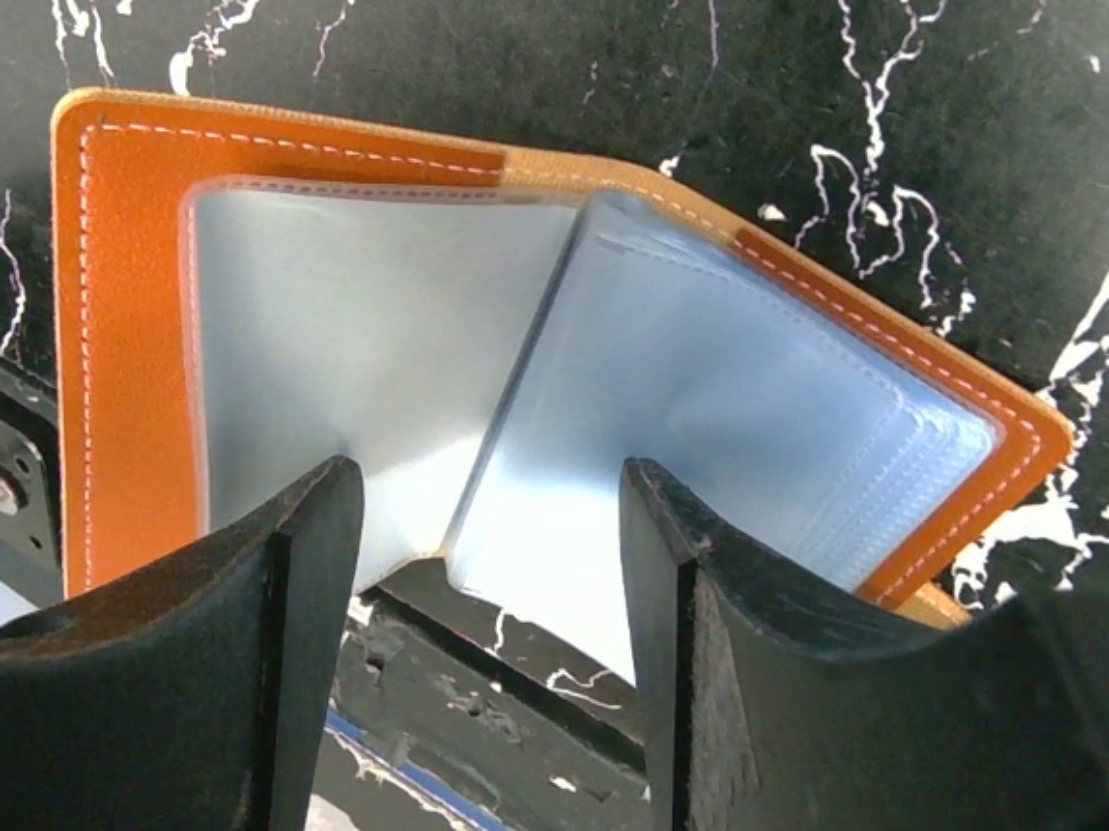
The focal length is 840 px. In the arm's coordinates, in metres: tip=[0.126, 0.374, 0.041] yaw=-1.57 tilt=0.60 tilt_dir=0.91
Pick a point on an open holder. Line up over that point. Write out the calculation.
Open holder: pixel (124, 346)
Going straight down, the gripper lands at: (523, 434)
Error right in the image ≈ -0.039 m
Error up in the image ≈ 0.033 m
Image right, in the arm's axes = (cos(yaw), sin(yaw)) = (cos(-1.57), sin(-1.57)) = (0.001, -1.000)
Image up, in the arm's axes = (-sin(yaw), cos(yaw)) = (1.000, 0.001)
Move = error right × image right + error up × image up = -0.039 × (0.001, -1.000) + 0.033 × (1.000, 0.001) = (0.033, 0.039) m
Goal = tip + move = (0.126, 0.374) + (0.033, 0.039) = (0.159, 0.413) m
Length of the move = √(0.033² + 0.039²) = 0.051 m
Already lined up (within 0.02 m)? 0.051 ≥ 0.02, so no
